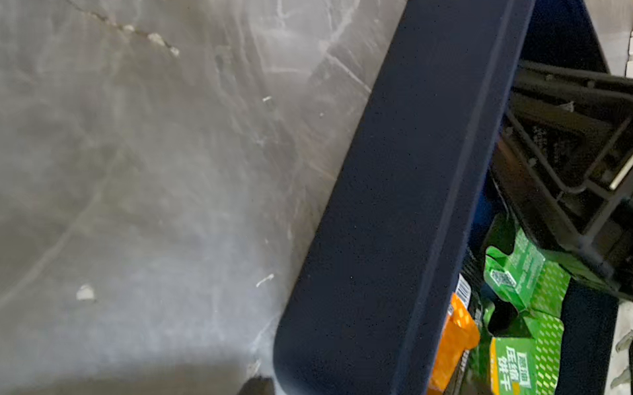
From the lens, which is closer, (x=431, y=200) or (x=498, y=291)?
(x=431, y=200)

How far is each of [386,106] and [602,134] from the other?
0.087 meters

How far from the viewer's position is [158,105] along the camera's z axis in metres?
0.127

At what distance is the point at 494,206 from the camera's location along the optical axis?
244 mm

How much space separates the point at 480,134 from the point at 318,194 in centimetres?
6.3

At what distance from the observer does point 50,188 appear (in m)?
0.113

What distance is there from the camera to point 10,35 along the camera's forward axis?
104 mm

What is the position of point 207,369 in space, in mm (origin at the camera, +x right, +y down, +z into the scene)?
(-33, 49, 146)

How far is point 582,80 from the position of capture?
0.549 feet

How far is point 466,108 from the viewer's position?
14.3 cm

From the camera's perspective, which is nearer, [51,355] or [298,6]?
[51,355]

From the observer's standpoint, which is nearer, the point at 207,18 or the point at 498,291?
the point at 207,18

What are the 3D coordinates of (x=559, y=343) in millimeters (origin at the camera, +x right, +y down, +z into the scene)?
(145, 80, 258)

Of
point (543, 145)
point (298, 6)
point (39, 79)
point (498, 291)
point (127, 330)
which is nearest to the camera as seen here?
point (39, 79)

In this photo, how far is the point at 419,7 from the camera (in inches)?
7.13

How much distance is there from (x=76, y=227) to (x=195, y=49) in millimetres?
55

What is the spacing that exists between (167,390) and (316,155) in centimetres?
8.4

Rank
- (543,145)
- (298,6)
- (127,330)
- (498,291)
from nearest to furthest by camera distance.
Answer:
(127,330)
(298,6)
(543,145)
(498,291)

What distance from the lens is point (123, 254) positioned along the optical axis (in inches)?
4.95

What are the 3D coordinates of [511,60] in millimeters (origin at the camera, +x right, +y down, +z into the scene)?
(68, -45, 143)

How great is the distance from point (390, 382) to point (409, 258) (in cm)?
3.3

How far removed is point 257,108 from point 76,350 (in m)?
0.079

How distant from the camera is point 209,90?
0.135 m
